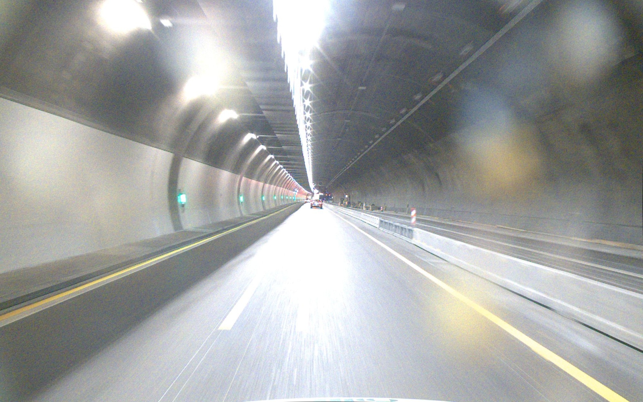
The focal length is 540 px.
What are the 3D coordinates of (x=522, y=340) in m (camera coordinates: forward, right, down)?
(5.95, 2.16, 1.49)

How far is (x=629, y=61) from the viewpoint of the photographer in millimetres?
15633

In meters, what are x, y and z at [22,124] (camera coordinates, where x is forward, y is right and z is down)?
(10.42, -5.86, -1.35)

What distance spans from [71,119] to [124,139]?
3548 mm

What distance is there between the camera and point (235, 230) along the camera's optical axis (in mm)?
24987

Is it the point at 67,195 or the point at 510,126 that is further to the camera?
the point at 510,126

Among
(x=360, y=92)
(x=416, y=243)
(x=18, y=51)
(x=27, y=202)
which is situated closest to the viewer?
(x=18, y=51)

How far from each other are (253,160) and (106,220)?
95.1ft

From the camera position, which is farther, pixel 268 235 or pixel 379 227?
pixel 379 227

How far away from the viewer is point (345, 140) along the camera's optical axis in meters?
63.2

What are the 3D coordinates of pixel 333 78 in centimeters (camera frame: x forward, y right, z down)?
(3041, 38, -641)

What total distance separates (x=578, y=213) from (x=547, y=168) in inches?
129

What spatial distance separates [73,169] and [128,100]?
2.79m

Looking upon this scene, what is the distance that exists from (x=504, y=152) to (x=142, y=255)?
2182 centimetres

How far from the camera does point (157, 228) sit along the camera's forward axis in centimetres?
1926

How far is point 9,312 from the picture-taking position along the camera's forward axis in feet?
22.6

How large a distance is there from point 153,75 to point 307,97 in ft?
63.8

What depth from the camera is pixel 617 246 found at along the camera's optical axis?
17827 mm

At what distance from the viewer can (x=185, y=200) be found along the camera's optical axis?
946 inches

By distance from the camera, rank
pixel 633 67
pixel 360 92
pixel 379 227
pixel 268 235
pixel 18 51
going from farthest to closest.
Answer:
pixel 360 92 > pixel 379 227 > pixel 268 235 > pixel 633 67 > pixel 18 51

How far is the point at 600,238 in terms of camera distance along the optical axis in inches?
781

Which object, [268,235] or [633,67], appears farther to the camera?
[268,235]

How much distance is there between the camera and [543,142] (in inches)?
956
